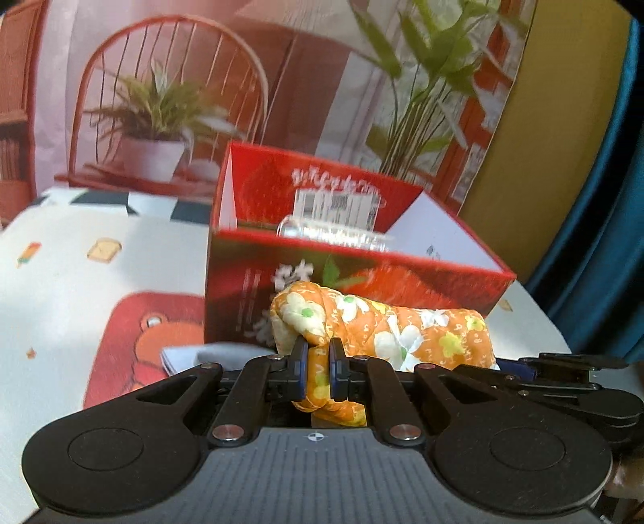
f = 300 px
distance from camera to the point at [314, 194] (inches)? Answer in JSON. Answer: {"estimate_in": 16.2}
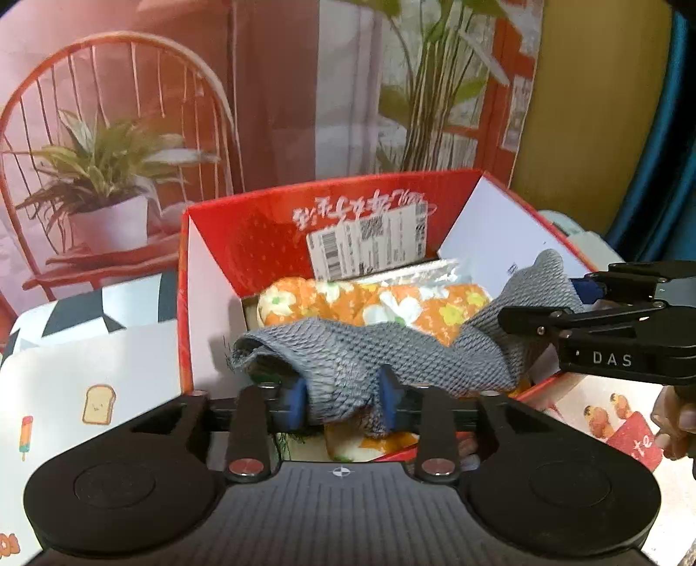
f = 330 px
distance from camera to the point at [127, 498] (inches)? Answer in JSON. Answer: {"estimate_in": 1.7}
